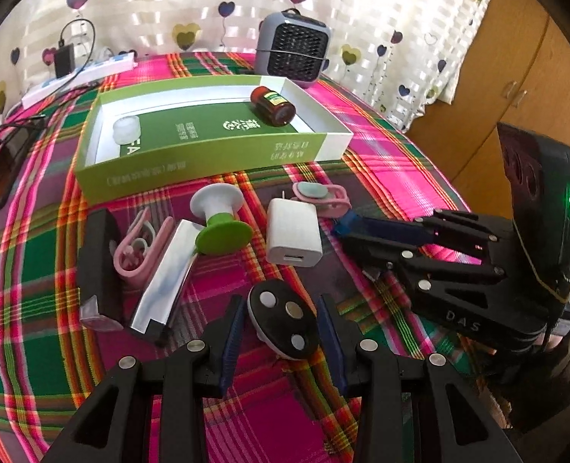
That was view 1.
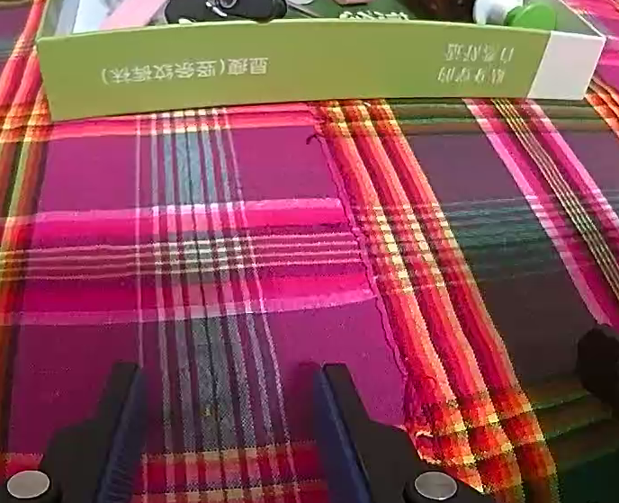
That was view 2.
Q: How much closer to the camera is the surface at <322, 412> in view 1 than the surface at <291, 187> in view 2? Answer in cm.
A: 7.7 centimetres
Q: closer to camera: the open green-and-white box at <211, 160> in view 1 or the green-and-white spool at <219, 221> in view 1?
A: the green-and-white spool
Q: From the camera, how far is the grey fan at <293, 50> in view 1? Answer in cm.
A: 28.3 centimetres
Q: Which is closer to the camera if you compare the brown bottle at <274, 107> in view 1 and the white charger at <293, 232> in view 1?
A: the white charger
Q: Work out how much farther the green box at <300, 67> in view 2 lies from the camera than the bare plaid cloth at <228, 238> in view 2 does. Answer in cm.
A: 3.5 centimetres
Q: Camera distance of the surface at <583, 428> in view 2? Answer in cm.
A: 12.9 centimetres
